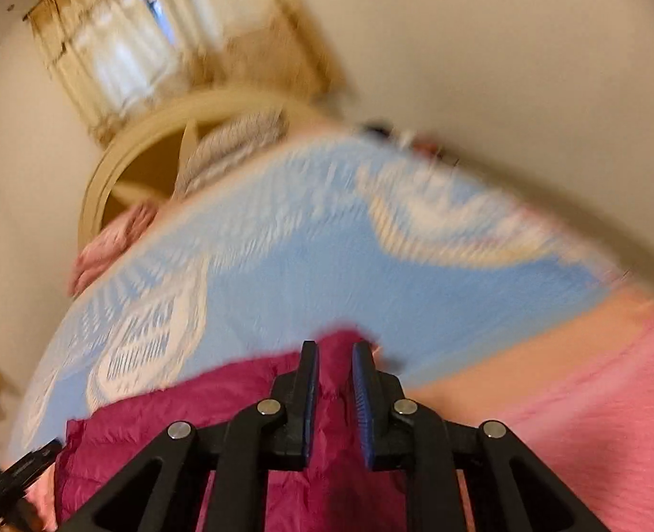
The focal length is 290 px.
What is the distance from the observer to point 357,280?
0.929ft

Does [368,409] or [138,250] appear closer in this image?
[368,409]

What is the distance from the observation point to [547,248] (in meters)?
0.206

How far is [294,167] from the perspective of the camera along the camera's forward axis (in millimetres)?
706

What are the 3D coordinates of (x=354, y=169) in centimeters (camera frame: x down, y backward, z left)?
(-17.5, -51.0, -4.9)

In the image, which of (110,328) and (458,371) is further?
(110,328)

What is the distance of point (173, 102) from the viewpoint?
123.6 centimetres

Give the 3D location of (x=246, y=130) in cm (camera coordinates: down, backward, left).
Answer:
(-62.3, -120.8, 37.0)

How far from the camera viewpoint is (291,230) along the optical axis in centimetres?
42.8

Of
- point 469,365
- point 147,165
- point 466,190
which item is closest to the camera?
point 469,365

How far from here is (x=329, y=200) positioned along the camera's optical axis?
45.1 cm

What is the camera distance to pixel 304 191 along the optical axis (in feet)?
1.752

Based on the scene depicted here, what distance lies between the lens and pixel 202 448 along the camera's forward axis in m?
0.060

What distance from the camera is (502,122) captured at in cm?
103.3

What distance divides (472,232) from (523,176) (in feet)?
3.939

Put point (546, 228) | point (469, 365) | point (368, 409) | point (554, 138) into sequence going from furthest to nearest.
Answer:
point (554, 138) → point (546, 228) → point (469, 365) → point (368, 409)

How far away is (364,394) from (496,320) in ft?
0.502

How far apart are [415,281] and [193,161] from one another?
1.321 m

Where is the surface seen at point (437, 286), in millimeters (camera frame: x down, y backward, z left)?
(17, -234, -93)

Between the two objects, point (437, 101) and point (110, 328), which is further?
point (437, 101)

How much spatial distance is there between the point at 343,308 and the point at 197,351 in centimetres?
18.6

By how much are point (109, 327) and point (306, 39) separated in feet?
5.086

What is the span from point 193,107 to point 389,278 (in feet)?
5.032
